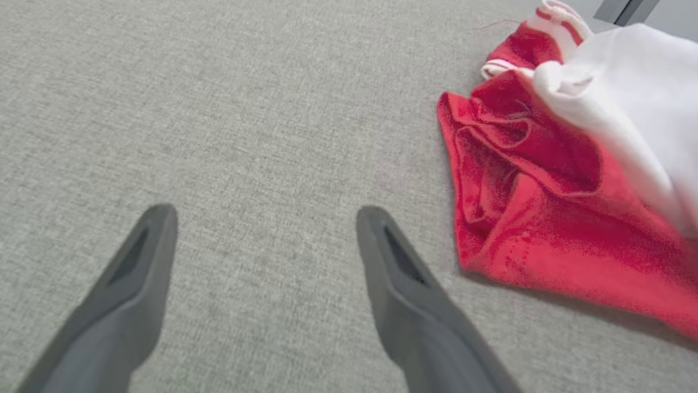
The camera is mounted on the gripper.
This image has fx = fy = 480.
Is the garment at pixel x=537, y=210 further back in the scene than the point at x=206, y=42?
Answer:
No
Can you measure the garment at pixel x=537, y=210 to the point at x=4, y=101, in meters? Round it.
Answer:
0.21
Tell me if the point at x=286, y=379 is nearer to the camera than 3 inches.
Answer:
No
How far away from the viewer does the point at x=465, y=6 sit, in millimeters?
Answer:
347
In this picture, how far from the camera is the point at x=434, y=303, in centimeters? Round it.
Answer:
8
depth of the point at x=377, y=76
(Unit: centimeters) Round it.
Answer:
24
